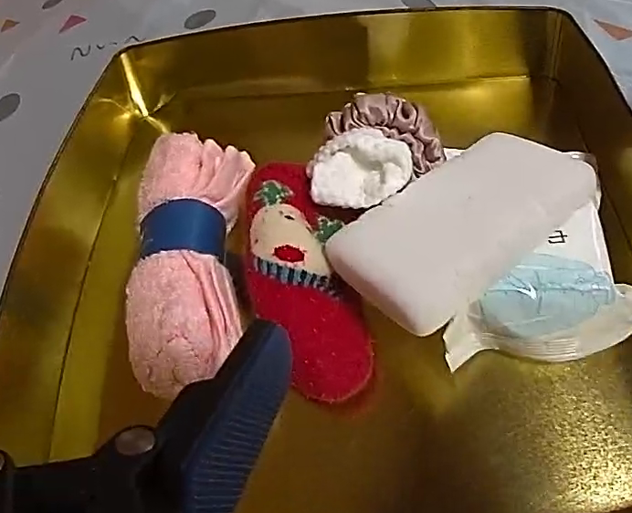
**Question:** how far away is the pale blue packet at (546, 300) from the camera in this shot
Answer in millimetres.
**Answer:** Roughly 188 millimeters.

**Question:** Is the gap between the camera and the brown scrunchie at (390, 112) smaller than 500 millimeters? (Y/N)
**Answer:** Y.

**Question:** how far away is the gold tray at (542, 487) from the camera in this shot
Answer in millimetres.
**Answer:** Roughly 181 millimeters.

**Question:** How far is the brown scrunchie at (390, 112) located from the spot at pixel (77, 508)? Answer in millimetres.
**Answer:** Roughly 200 millimeters.

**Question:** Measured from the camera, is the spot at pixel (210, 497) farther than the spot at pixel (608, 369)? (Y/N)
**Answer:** N.

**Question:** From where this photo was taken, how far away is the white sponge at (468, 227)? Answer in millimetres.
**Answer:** Roughly 194 millimeters.

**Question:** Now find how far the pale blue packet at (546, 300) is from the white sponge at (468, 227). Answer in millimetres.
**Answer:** Roughly 39 millimeters.

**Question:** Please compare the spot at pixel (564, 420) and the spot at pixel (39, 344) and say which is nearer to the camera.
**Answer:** The spot at pixel (564, 420).

